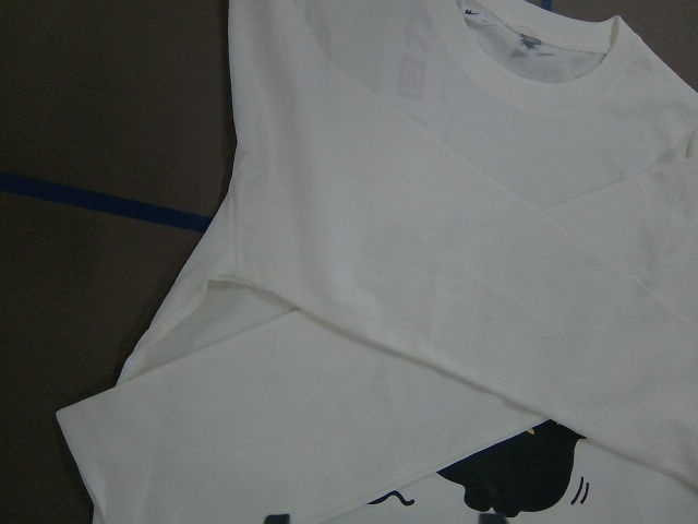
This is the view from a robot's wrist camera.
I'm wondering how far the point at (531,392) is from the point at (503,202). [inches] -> 5.5
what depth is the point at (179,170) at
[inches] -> 11.8
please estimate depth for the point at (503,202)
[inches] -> 14.8
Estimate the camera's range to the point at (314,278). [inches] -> 12.6
